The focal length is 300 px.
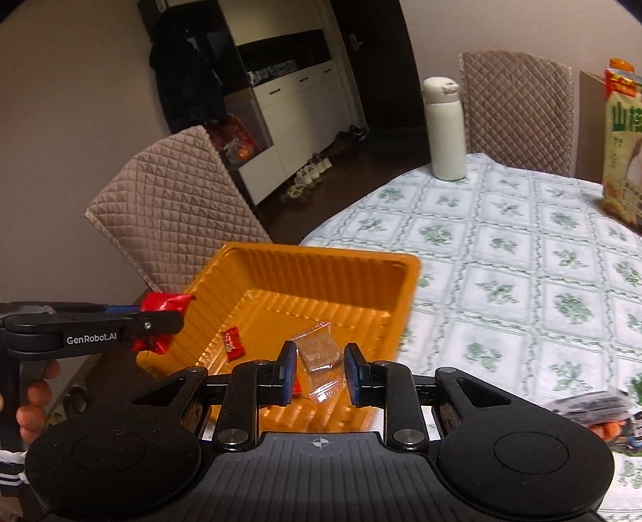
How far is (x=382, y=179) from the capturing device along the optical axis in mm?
2096

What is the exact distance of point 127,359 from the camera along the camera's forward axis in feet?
5.08

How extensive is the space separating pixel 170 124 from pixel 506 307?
7.097 ft

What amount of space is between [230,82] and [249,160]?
0.64m

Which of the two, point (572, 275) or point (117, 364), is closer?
point (572, 275)

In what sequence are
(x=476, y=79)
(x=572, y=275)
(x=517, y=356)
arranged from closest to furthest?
(x=517, y=356) < (x=572, y=275) < (x=476, y=79)

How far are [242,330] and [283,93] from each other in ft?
7.42

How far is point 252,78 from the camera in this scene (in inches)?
76.15

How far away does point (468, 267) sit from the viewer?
0.34m

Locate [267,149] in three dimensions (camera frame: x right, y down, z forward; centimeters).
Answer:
(-39.5, -95.6, 207.6)

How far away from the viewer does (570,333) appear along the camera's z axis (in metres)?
0.23

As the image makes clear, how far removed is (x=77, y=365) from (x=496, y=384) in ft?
7.44

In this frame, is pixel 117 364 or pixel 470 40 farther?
pixel 117 364

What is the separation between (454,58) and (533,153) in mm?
513

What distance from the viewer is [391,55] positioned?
2217 millimetres

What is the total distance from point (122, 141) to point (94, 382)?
5.189ft

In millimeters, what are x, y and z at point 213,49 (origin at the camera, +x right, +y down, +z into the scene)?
(-792, -1683, 1630)

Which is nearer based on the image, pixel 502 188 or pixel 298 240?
pixel 502 188

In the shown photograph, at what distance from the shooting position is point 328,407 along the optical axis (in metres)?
0.27

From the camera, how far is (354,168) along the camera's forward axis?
2.37 m

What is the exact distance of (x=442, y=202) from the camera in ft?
1.48

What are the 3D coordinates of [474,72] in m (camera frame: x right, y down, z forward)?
(0.538, -0.720, 0.768)

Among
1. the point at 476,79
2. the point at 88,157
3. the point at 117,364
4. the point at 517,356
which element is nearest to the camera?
the point at 517,356
